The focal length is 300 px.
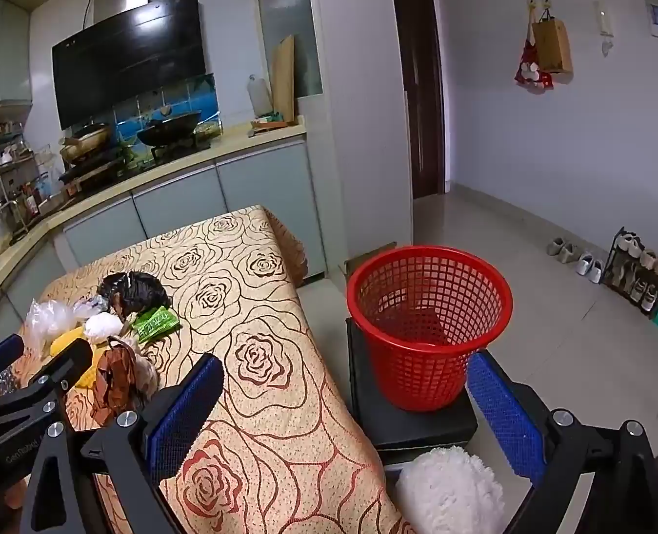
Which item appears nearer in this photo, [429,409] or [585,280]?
[429,409]

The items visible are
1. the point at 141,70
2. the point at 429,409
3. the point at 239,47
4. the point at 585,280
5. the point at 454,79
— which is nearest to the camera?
the point at 429,409

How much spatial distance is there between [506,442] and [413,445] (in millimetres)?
366

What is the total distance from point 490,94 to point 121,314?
2257 mm

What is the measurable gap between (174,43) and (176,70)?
0.162 metres

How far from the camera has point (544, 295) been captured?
1175mm

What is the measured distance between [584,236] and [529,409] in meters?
1.999

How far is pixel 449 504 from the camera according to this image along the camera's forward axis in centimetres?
22.1

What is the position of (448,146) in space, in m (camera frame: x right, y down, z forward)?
(0.963, -0.997, 2.185)

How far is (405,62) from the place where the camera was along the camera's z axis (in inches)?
67.68

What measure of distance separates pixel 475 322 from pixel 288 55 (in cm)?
118.3

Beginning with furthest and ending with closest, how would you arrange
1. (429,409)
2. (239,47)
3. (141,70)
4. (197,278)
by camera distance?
1. (239,47)
2. (141,70)
3. (197,278)
4. (429,409)

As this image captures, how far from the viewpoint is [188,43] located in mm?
1072

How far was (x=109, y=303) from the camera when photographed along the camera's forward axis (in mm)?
390

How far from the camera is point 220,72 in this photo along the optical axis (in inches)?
51.42

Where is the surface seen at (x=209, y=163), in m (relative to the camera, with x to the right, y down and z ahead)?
(-0.466, -0.399, 1.053)

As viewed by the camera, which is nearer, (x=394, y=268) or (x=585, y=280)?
(x=394, y=268)

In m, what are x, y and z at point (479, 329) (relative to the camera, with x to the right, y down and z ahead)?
(0.215, 0.090, 0.387)

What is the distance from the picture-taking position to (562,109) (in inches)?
45.88

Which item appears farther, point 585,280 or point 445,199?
point 445,199

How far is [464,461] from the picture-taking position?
0.272 meters

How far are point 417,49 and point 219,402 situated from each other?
2358 millimetres

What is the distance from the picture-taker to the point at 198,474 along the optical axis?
7.23 inches
